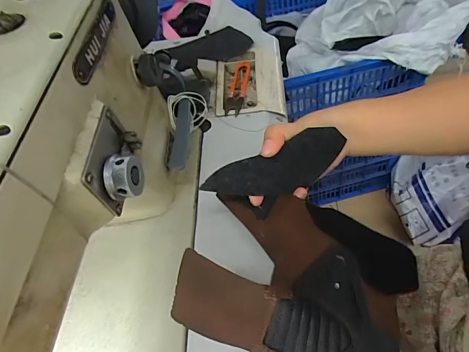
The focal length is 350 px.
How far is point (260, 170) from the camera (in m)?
0.357
